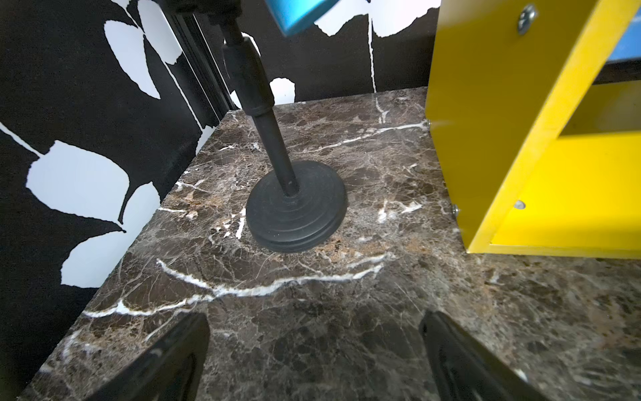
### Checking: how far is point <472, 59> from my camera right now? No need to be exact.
The estimated depth of point <472, 59> from the camera is 0.16 m.

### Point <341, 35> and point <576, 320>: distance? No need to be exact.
As the crow flies, point <341, 35> to point <576, 320> is 0.39 m.

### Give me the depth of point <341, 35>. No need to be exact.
From the lens, point <341, 35> is about 0.35 m away.

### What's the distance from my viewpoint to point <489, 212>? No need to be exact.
The camera sees point <489, 212> at a depth of 0.14 m.

